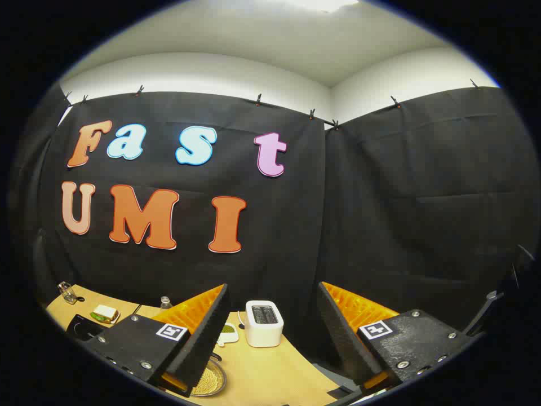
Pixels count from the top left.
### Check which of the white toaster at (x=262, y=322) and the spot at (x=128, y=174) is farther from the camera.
The spot at (x=128, y=174).

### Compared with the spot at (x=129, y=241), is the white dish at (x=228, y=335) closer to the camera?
Yes.

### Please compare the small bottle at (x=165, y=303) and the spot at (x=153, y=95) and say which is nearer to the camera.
The small bottle at (x=165, y=303).

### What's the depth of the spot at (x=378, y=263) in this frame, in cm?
67.0 centimetres.

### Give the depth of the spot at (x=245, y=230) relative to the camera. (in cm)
86.7 centimetres.

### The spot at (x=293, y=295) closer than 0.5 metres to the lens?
No.

